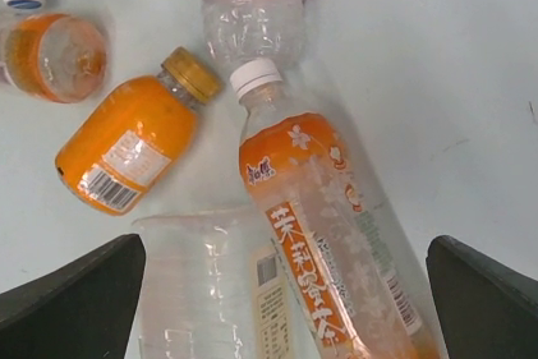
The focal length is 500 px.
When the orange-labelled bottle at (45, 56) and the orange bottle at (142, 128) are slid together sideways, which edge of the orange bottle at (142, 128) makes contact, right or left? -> Left.
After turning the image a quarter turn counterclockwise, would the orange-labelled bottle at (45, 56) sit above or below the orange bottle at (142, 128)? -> Below.
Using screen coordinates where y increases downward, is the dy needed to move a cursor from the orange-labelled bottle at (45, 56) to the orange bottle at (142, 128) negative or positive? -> Positive.
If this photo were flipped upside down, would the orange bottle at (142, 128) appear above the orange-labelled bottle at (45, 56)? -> Yes.
